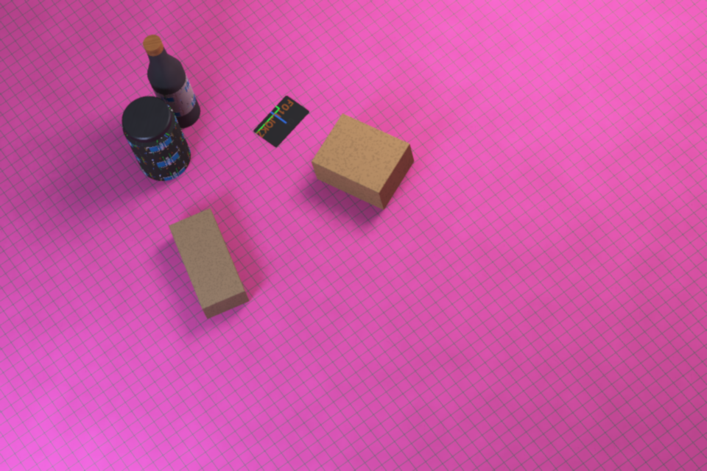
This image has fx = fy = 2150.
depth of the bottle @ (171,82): 3.49 meters
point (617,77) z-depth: 3.54 meters
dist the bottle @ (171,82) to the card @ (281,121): 0.21 meters
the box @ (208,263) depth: 3.45 meters
